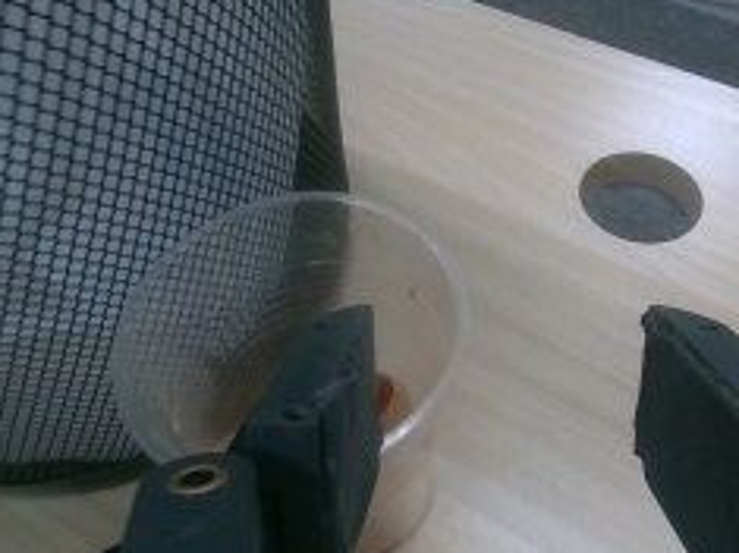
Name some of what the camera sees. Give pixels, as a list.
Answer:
- clear plastic cup [218,334]

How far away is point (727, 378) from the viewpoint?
2.92 inches

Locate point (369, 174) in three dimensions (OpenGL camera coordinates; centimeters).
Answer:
(0.1, 4.4, -29.9)

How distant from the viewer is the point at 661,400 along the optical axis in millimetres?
88

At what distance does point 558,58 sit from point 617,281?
131mm

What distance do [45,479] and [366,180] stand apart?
0.534 feet

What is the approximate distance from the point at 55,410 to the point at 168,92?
0.094m

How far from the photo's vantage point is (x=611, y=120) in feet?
0.988

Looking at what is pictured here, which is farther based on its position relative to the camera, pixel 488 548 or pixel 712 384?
pixel 488 548

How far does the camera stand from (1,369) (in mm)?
172

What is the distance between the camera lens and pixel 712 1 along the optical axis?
1380 millimetres

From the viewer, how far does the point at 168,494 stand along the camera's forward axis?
66mm

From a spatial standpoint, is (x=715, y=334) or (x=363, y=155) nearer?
(x=715, y=334)

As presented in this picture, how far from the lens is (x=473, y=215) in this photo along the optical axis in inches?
10.99

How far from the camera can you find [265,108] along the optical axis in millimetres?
175

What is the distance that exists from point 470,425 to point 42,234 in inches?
5.51

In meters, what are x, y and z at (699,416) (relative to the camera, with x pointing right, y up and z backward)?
(0.040, -0.017, -0.077)

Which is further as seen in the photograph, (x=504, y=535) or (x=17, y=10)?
(x=504, y=535)
